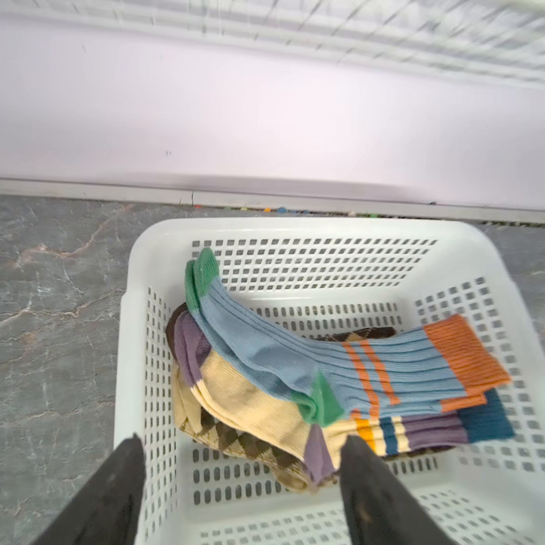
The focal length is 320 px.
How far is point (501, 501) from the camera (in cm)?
27.9
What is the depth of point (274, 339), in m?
0.295
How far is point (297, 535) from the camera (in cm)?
25.5
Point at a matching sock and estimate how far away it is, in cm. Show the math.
Pixel: (429, 370)
Edge pixels: (193, 317), (482, 395)
Apparent size = sqrt((482 - 193)^2 + (395 - 317)^2) = 299 px
True size ≈ 27.4 cm
Depth = focal length * true size / apparent size = 320 * 27.4 / 299 = 29.3 cm
